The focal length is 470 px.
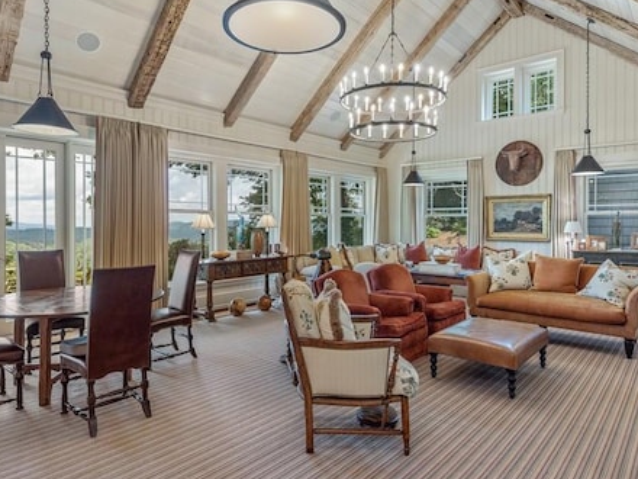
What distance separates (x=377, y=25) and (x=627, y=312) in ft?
16.5

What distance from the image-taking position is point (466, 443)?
3003 millimetres

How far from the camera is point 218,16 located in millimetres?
5706

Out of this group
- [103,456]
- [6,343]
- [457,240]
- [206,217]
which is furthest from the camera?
[457,240]

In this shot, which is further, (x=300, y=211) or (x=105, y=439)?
(x=300, y=211)

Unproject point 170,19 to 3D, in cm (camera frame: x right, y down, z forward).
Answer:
(-167, -247, 513)

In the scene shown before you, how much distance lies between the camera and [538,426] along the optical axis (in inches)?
128

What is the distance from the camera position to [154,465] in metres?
2.76

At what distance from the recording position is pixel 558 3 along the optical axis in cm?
641

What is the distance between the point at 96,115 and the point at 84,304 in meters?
3.12

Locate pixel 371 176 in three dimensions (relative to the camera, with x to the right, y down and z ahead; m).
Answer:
(1.19, -1.43, 10.39)

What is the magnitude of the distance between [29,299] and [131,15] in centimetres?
327

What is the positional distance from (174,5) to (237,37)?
363 centimetres

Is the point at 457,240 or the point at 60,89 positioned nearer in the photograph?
the point at 60,89

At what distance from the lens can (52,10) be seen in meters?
4.66

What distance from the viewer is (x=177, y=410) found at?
11.6ft

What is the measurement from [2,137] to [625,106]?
891cm

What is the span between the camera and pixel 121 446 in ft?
9.80

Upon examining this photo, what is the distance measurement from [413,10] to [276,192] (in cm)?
376

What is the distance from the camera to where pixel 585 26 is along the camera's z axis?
7.47 m

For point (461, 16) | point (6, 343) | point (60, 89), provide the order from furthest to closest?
1. point (461, 16)
2. point (60, 89)
3. point (6, 343)

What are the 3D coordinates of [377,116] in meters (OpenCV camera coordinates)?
(1.21, -2.53, 9.48)
